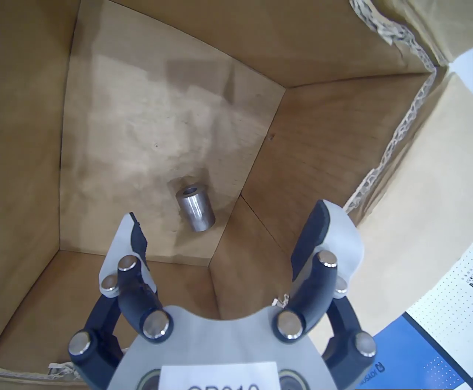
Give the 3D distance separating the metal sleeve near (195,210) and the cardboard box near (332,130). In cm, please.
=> Around 16.1 centimeters.
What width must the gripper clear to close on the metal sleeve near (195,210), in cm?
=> Just about 3.4 centimeters.
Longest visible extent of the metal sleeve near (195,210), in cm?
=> Looks like 5.9 centimeters.
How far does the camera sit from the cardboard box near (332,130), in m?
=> That's 0.144 meters.
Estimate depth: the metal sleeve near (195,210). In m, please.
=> 0.214 meters, roughly.
